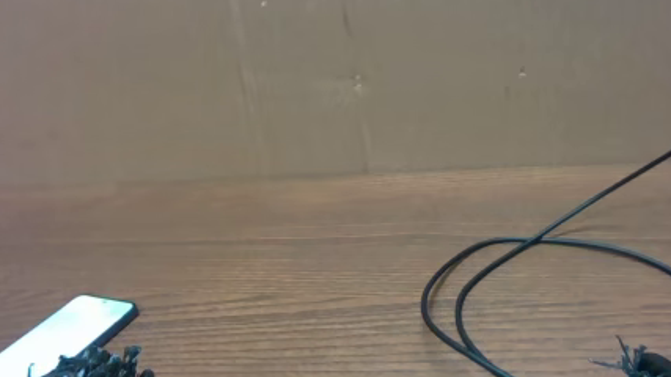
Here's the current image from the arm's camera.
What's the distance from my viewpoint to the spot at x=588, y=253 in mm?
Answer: 409 mm
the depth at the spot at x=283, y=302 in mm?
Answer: 431 mm
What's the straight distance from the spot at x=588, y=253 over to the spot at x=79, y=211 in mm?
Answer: 616 mm
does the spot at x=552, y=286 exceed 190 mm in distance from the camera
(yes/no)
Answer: Yes
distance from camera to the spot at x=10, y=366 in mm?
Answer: 409 mm
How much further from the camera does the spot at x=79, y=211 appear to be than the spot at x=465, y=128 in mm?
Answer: 118 mm
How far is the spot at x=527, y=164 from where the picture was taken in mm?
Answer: 574 mm
